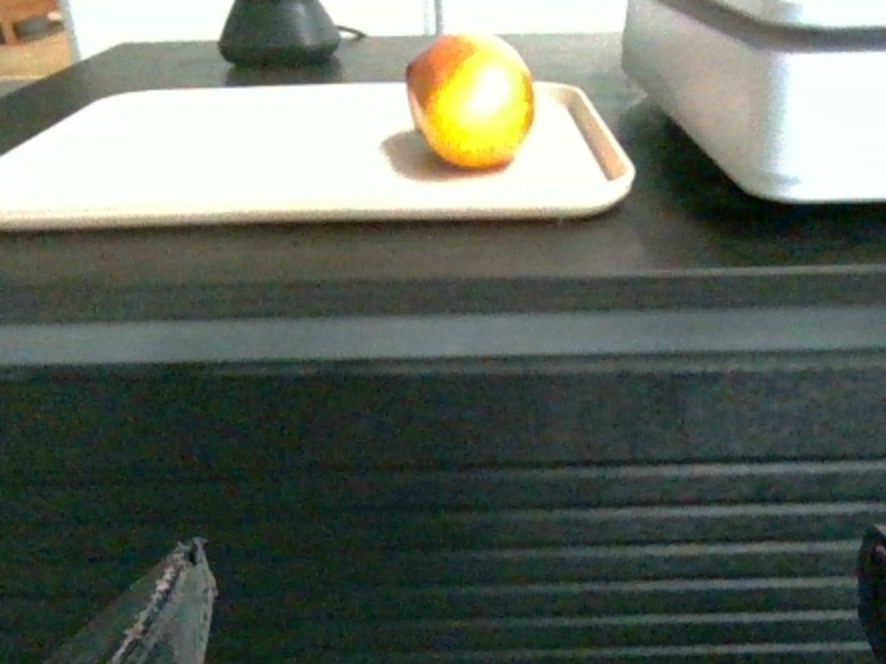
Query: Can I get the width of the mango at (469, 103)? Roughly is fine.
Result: Just about 6 centimeters.
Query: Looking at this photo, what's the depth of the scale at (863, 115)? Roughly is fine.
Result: The depth is 29 centimeters.
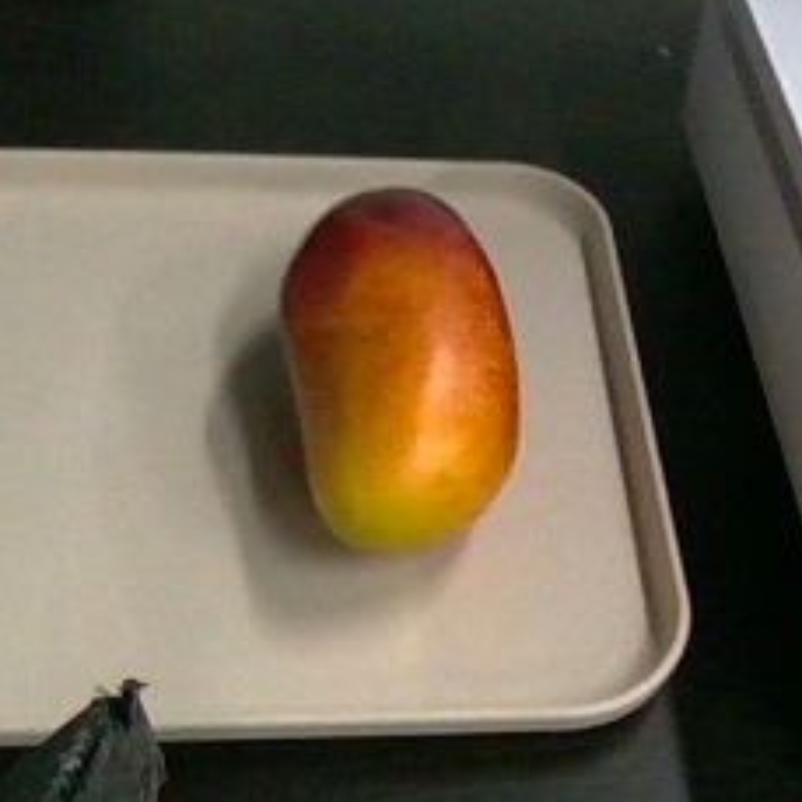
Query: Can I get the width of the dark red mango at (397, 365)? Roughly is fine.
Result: Just about 6 centimeters.
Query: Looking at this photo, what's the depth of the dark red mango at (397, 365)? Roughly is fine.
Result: The depth is 35 centimeters.
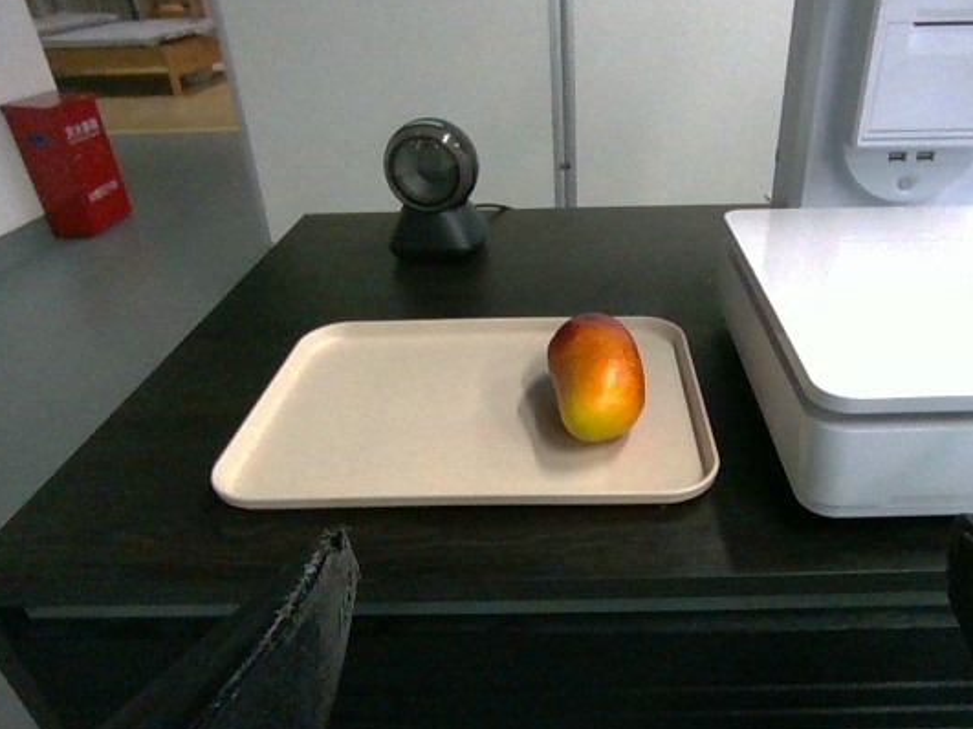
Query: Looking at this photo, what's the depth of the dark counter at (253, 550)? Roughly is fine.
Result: The depth is 40 centimeters.
